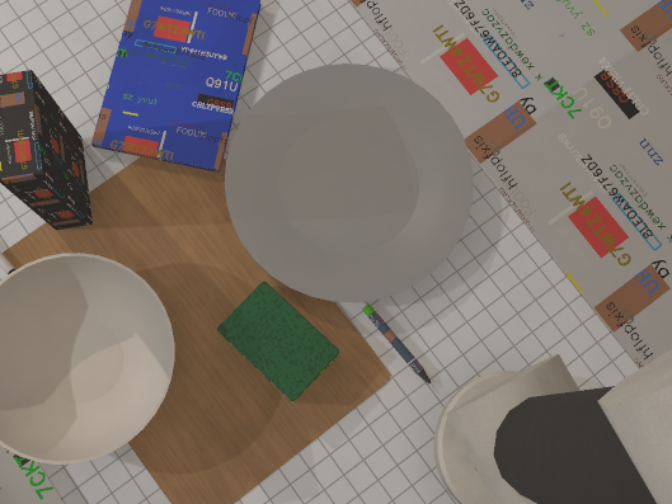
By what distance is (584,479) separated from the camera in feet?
1.338

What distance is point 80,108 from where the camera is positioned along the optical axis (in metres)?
0.939

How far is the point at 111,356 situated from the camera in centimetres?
88.1

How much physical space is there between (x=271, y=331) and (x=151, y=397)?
12.6 cm

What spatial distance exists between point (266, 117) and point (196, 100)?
7.5 centimetres

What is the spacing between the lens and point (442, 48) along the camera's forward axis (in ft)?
5.691

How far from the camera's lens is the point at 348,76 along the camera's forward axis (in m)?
0.935

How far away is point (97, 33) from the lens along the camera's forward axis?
95.8cm

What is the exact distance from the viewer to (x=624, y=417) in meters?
0.232

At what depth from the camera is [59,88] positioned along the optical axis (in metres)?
0.944

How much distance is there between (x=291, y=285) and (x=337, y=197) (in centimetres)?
10.5

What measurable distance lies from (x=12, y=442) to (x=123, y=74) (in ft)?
1.246

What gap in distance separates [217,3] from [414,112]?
239 mm

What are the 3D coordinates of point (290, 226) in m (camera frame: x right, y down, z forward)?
(-0.046, -0.026, 0.912)

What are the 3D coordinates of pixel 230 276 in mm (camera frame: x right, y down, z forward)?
(-105, 24, 905)

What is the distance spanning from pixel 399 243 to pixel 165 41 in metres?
0.322

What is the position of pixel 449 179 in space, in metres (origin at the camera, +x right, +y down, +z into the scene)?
(0.115, -0.073, 0.917)

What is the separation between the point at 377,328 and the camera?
2.926 feet
